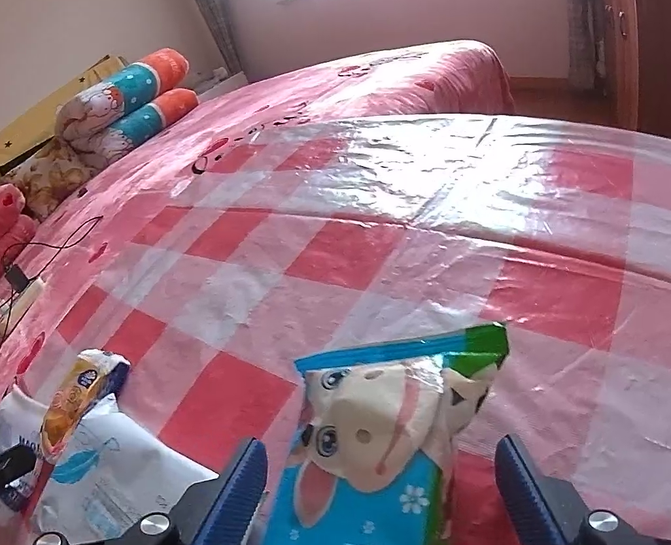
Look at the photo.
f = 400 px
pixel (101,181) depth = 1384 mm
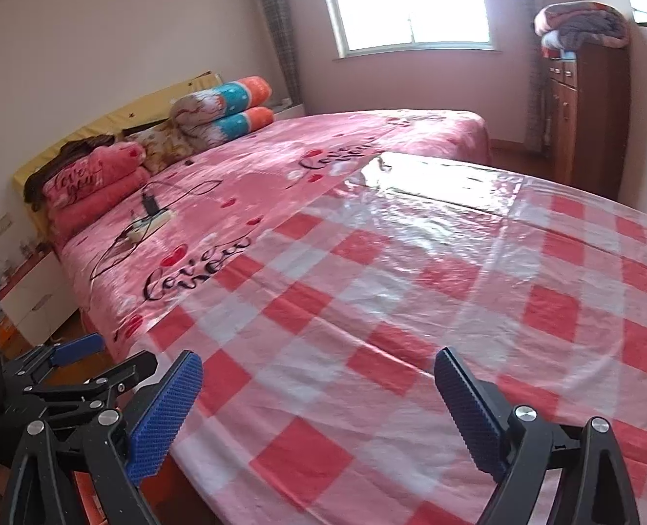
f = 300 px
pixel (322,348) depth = 252 mm
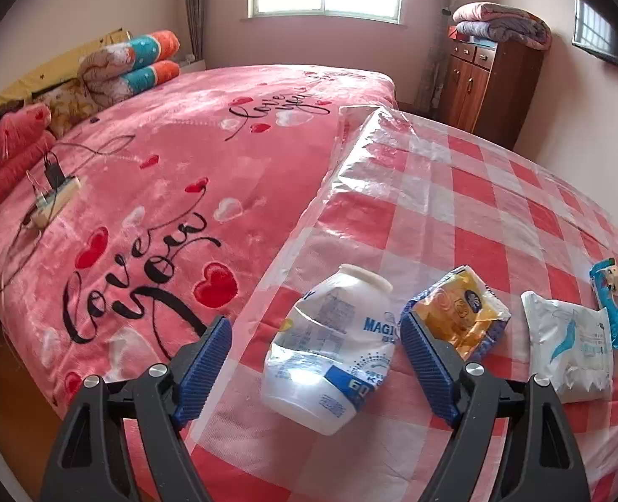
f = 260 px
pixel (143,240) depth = 327 mm
